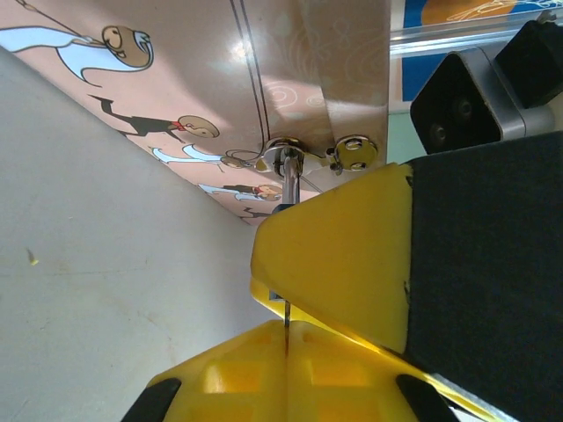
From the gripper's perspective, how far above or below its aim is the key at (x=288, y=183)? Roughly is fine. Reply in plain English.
You need 3 cm up.
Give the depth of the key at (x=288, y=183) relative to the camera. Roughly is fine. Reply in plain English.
Depth: 11 cm.
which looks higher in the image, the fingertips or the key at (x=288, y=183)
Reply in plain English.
In the image, the key at (x=288, y=183) appears higher than the fingertips.
